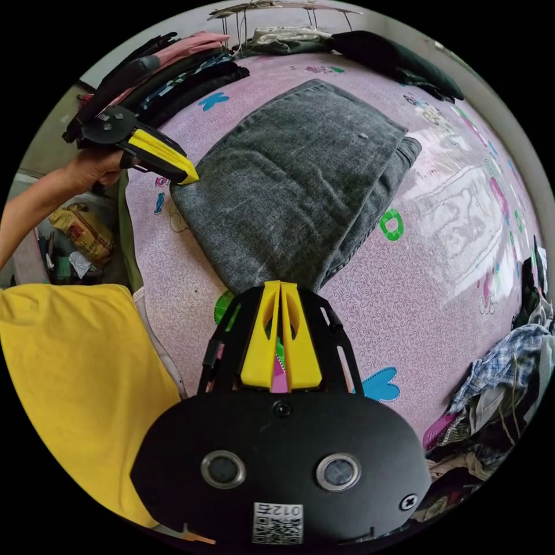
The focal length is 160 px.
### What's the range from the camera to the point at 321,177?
About 0.164 meters

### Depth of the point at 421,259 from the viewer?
About 0.180 meters

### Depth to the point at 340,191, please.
About 0.159 meters

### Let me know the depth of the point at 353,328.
About 0.193 meters

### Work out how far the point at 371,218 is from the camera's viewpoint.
About 0.166 meters

